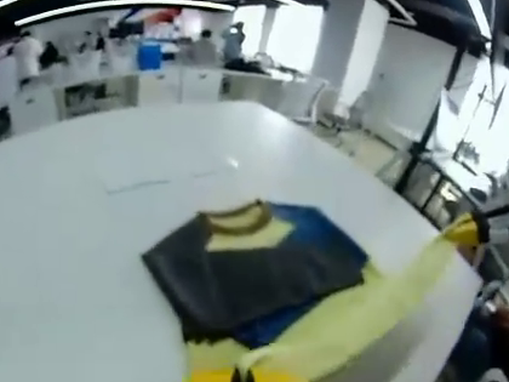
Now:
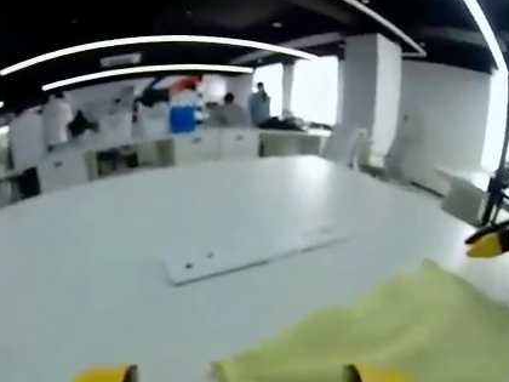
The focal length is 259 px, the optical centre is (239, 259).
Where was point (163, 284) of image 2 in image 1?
[104, 194]
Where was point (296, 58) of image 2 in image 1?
[279, 3]
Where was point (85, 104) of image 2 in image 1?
[58, 35]
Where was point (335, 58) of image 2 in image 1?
[320, 9]
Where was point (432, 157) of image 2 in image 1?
[396, 115]
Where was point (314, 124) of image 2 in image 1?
[282, 68]
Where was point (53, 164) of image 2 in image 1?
[25, 101]
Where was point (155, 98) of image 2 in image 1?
[129, 31]
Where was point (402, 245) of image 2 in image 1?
[282, 179]
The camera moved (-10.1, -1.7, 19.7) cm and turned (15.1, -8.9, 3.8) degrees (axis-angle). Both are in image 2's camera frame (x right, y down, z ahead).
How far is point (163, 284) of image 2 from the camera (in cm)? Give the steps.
Same point in image 1: (104, 194)
Lens distortion: too large to triangulate
Depth ≈ 29.2 cm
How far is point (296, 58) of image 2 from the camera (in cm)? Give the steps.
Same point in image 1: (279, 3)
Lens distortion: too large to triangulate
Depth ≈ 451.1 cm
